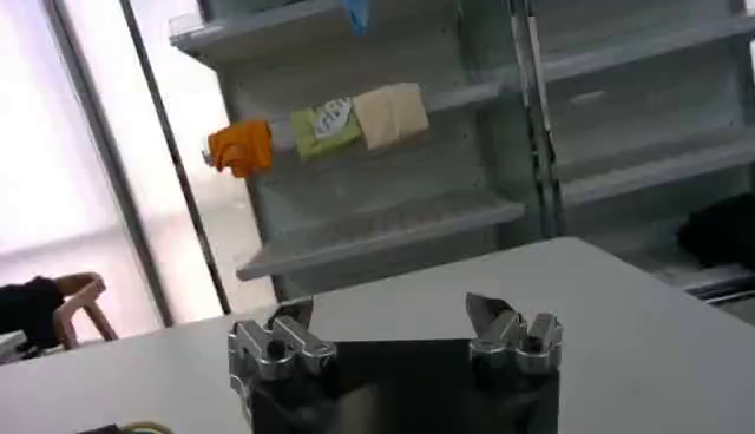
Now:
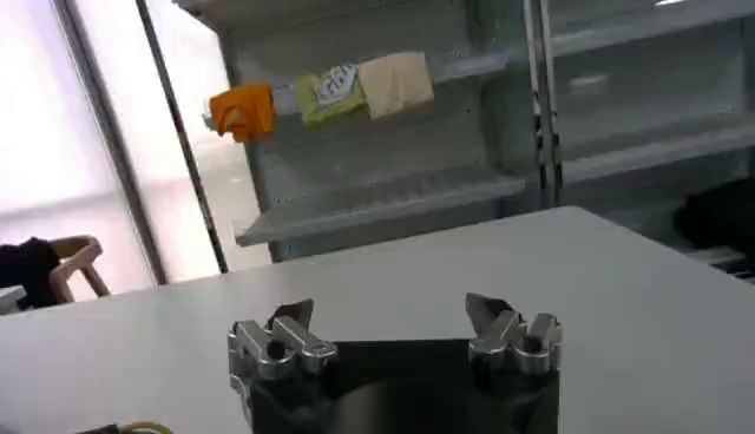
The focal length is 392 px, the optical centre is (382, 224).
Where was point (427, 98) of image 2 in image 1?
[423, 127]
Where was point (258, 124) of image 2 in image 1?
[256, 159]
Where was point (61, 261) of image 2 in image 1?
[65, 299]
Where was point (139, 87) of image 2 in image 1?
[142, 125]
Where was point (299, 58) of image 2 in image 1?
[296, 91]
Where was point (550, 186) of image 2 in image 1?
[549, 208]
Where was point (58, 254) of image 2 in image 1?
[62, 291]
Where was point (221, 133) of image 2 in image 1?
[219, 169]
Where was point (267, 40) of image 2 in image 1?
[264, 76]
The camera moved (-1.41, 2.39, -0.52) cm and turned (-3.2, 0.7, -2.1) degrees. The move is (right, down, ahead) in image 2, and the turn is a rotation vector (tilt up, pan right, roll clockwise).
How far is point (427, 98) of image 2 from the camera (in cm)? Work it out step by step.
Match in image 1: (423, 127)
Lens distortion: small
Corrected for the turn = (423, 127) rotated by (3.2, -0.7, 2.1) degrees = (423, 105)
Parallax in y = 105 - 98 = 7 px, too small to triangulate
Depth by eye ≈ 111.5 cm
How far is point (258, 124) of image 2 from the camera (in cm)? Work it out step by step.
Match in image 1: (256, 159)
Lens distortion: small
Corrected for the turn = (256, 159) rotated by (3.2, -0.7, 2.1) degrees = (252, 131)
Parallax in y = 131 - 124 = 7 px, too small to triangulate
Depth by eye ≈ 111.5 cm
